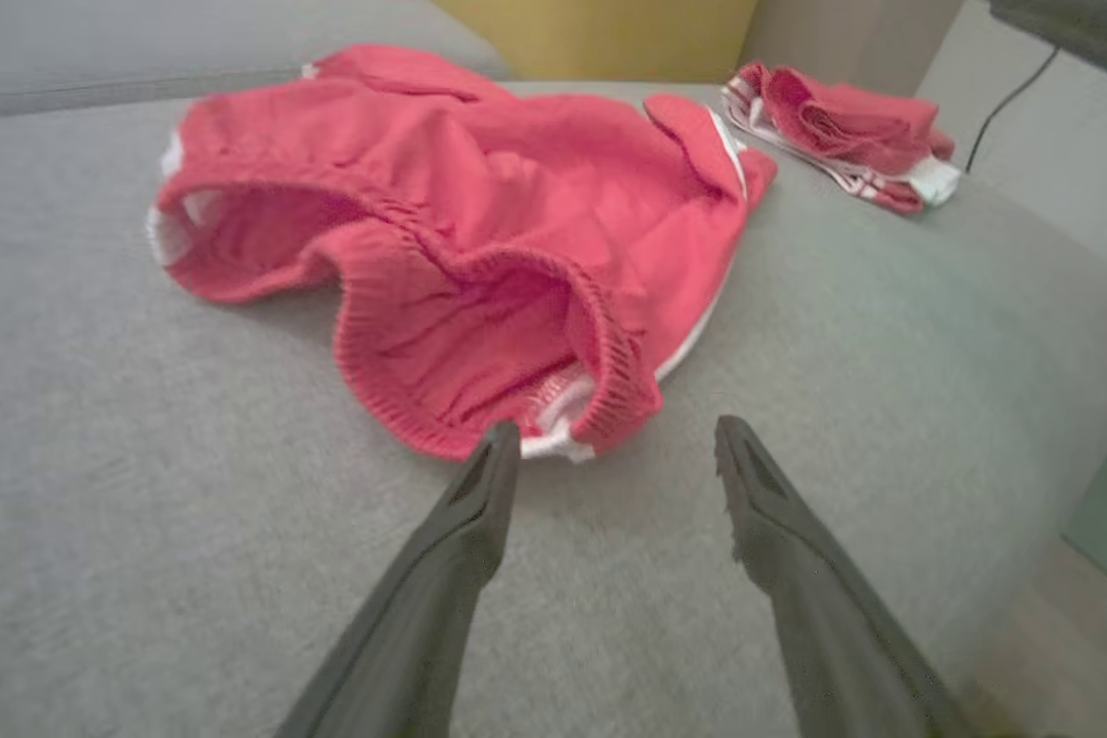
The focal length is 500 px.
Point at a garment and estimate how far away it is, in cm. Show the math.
Position in the image: (469, 236)
Edge pixels: (154, 205), (714, 305)
Size in the image = √((714 - 154)² + (305 - 205)²) = 569 px
Real size ≈ 18.0 cm
Depth = focal length × real size / size in the image = 500 × 18.0 / 569 = 15.8 cm
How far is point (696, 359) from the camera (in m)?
0.201
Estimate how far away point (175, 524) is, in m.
0.121
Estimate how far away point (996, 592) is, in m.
0.189
